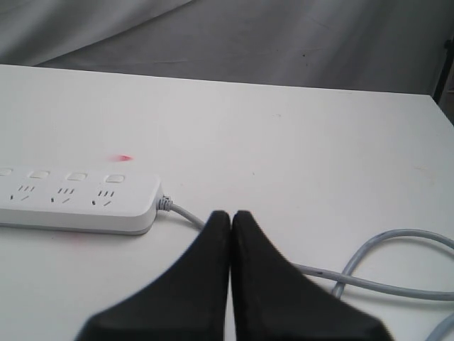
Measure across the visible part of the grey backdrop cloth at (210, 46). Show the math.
Actual size ≈ 116.7 cm
Endpoints: (85, 46), (442, 46)
Size in the image = 442 - 85 = 357 px
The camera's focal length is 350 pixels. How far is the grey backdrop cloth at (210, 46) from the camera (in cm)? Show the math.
Depth = focal length × actual size / size in the image = 350 × 116.7 / 357 = 114.4 cm
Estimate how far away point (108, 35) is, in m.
1.181
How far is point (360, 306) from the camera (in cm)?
29.9
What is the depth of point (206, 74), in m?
1.239
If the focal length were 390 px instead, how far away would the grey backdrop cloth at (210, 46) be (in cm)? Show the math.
Depth = focal length × actual size / size in the image = 390 × 116.7 / 357 = 127.5 cm
